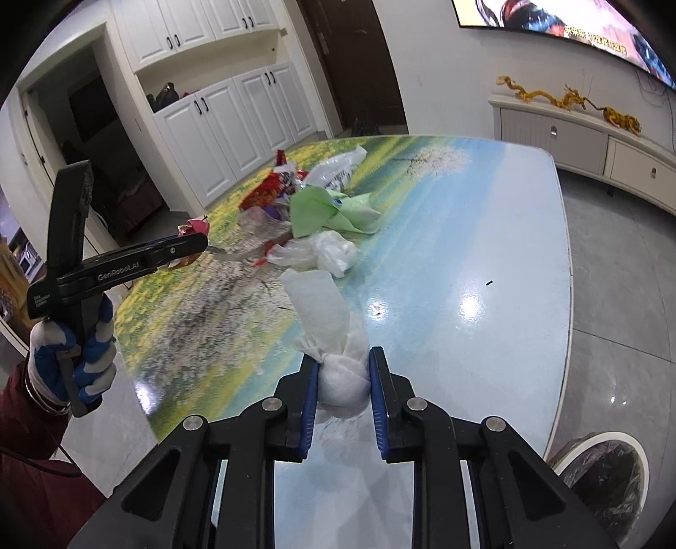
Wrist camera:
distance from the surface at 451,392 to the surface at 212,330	215 mm
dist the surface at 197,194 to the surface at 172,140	470 mm
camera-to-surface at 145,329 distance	271 mm
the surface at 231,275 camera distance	284 mm
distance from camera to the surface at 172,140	1287 mm
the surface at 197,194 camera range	1617 mm
